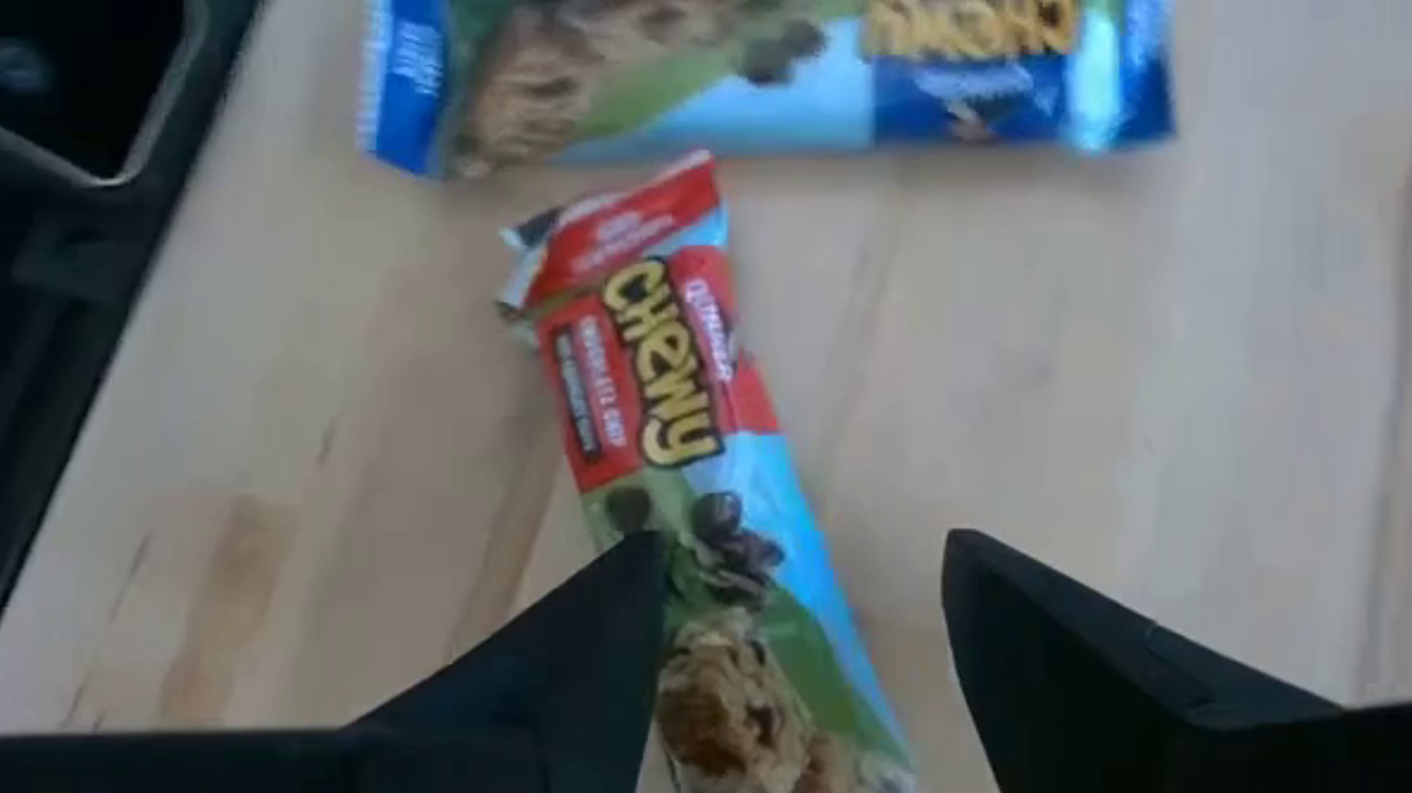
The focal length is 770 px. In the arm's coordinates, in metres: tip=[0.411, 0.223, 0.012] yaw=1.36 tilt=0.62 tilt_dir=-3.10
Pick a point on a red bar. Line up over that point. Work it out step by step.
Red bar: pixel (720, 689)
Spot straight below the gripper: (809, 561)
Gap right in the picture ≈ -0.013 m
Gap up in the picture ≈ -0.018 m
Picture right, in the arm's axes = (cos(yaw), sin(yaw)) = (cos(1.36), sin(1.36)) = (0.209, 0.978)
Picture up, in the arm's axes = (-sin(yaw), cos(yaw)) = (-0.978, 0.209)
Move = gap right × picture right + gap up × picture up = -0.013 × (0.209, 0.978) + (-0.018) × (-0.978, 0.209) = (0.015, -0.016) m
Target = tip + move = (0.411, 0.223) + (0.015, -0.016) = (0.426, 0.207) m
Length of the move = √(0.015² + (-0.016)²) = 0.022 m
Already lined up (within 0.02 m)? 0.022 ≥ 0.02, so no
